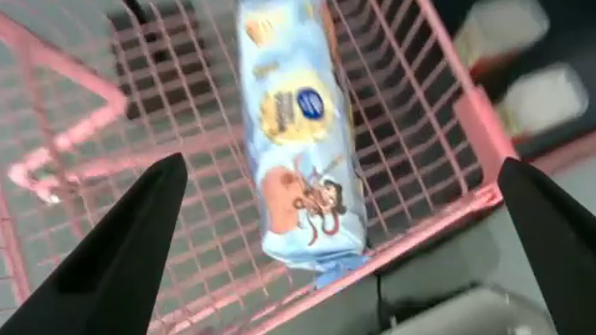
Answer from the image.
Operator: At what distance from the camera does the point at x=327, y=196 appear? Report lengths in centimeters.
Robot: ~28.1 cm
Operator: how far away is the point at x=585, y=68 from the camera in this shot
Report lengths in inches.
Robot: ~23.3 in
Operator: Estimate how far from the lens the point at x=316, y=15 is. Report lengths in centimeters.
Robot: ~32.8 cm
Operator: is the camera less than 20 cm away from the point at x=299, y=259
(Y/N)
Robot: N
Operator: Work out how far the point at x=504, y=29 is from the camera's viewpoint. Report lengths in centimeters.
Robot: ~48.7 cm
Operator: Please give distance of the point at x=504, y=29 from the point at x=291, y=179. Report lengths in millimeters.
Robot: ~363 mm
